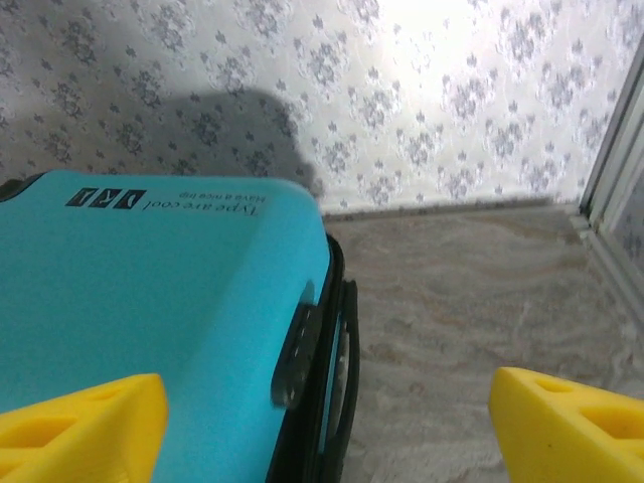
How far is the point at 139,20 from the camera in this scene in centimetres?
45.2

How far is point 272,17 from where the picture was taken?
0.44 metres

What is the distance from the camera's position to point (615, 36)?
17.15 inches

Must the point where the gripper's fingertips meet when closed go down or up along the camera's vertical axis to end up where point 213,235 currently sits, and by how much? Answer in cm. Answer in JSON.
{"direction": "up", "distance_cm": 4.0}

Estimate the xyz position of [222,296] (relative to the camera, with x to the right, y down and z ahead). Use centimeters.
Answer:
(-6.4, 3.5, 25.1)

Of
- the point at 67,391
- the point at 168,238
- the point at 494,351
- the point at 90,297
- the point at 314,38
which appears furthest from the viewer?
the point at 314,38

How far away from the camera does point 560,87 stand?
475mm

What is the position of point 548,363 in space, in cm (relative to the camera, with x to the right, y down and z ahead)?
(23.0, 12.4, 39.7)

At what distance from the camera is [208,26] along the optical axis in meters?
0.45

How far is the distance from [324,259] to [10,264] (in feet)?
0.82

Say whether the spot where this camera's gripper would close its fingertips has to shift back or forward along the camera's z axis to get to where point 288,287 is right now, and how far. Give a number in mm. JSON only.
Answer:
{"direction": "forward", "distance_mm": 194}

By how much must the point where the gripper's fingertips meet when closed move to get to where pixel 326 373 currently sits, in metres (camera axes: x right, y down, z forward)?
(0.001, 0.061, 0.195)

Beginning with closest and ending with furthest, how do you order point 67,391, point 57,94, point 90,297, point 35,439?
point 35,439 → point 67,391 → point 90,297 → point 57,94

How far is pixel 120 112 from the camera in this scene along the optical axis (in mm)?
530

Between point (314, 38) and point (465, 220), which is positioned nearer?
point (314, 38)

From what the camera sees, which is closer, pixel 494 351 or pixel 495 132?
pixel 494 351

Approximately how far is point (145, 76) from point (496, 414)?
0.55 m

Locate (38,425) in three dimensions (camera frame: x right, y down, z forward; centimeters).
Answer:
(-5.3, 3.4, 7.2)

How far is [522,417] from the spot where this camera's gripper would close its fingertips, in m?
0.04

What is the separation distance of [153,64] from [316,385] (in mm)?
436

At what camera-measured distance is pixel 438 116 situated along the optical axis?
1.674ft

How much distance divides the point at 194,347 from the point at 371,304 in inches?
11.61

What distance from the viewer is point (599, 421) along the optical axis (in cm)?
7.2

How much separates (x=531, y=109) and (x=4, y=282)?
1.900ft

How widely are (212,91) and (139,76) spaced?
0.09 meters

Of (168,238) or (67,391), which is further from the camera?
(168,238)

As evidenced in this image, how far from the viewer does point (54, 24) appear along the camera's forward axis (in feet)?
1.51
